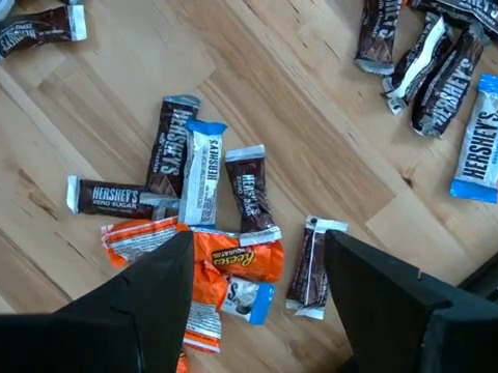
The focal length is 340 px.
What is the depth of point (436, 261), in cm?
27.0
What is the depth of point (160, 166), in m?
0.26
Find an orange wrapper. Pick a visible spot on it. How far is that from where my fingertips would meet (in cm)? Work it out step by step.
Where the fingertips would meet: at (265, 245), depth: about 10.9 cm
Orange wrapper: at (250, 262), depth: about 25.8 cm
Ahead = object depth - fingertip depth = 25.8 - 10.9 = 14.9 cm
Right of the fingertips: about 0.3 cm
Down from the fingertips: about 3.9 cm
Distance = sqrt(ahead^2 + right^2 + down^2) = sqrt(14.9^2 + 0.3^2 + 3.9^2) = 15.4 cm
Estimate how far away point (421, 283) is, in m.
0.07
